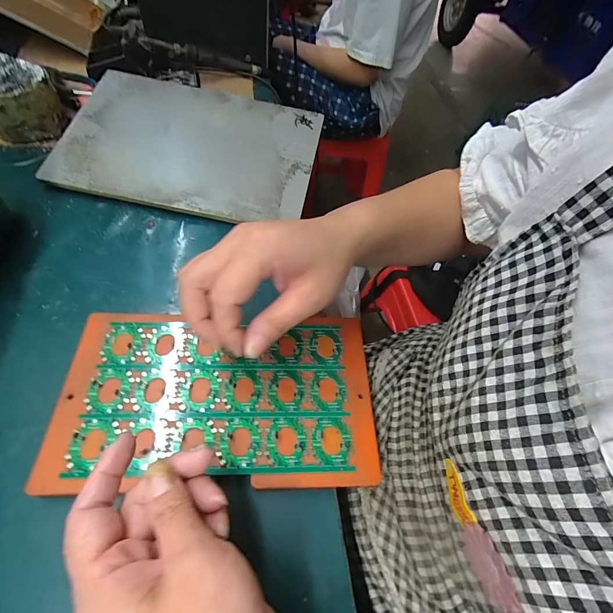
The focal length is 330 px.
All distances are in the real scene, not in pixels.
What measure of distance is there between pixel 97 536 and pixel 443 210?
349 mm

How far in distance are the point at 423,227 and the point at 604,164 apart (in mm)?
142

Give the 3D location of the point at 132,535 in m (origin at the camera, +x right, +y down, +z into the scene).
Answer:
(-0.088, 0.116, 0.169)

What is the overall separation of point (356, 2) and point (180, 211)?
74.2cm

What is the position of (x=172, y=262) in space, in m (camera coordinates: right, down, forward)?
(-0.140, -0.046, 0.350)

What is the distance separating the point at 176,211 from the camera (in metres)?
0.39

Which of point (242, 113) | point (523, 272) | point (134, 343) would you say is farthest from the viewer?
point (242, 113)

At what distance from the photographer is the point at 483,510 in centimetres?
18.3

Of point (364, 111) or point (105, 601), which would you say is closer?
point (105, 601)

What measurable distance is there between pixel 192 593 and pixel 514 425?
0.17 metres

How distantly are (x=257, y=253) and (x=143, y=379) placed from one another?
0.494ft

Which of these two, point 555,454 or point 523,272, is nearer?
point 555,454

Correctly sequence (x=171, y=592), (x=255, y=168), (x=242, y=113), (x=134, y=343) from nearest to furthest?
(x=171, y=592) < (x=134, y=343) < (x=255, y=168) < (x=242, y=113)

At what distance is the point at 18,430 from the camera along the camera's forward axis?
0.823 feet

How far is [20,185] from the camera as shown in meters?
0.39

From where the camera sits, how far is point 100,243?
356 mm

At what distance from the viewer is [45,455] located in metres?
0.23

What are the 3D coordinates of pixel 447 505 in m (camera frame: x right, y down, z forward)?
(0.090, 0.126, 0.213)

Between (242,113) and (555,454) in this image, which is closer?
(555,454)

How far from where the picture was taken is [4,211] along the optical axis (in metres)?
0.34

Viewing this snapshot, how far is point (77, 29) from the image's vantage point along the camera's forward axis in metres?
0.49

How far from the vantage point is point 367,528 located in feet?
0.90

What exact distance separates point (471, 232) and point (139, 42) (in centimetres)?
50.8
